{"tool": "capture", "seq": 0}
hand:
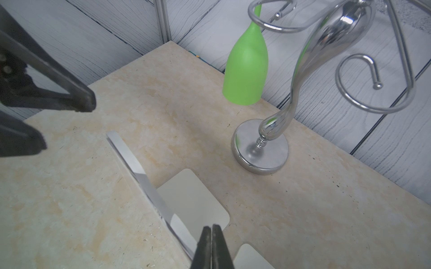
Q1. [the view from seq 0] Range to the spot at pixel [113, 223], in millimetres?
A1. 296mm, roughly.

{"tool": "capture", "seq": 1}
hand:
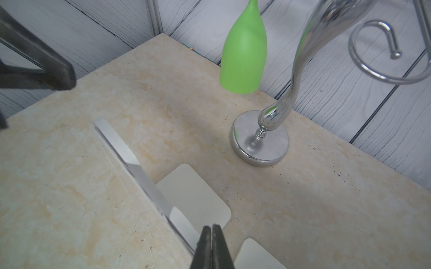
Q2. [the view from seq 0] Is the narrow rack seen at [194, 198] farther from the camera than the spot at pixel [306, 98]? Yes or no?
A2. no

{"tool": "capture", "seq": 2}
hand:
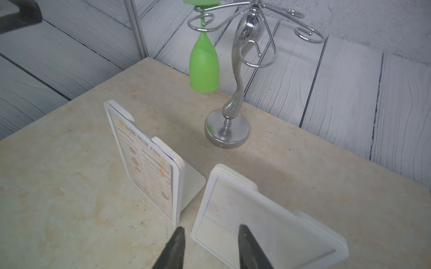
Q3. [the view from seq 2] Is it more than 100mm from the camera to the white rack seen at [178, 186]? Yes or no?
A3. yes

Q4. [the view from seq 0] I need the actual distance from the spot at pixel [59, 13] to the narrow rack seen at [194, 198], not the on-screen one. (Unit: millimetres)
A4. About 510mm, straight-line.

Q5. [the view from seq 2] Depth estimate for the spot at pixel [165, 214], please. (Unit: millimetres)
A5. Estimated at 330mm.

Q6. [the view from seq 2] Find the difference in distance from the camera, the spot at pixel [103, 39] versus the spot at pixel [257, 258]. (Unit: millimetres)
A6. Looks like 484mm.

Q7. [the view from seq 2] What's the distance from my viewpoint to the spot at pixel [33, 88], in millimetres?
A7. Its depth is about 445mm.

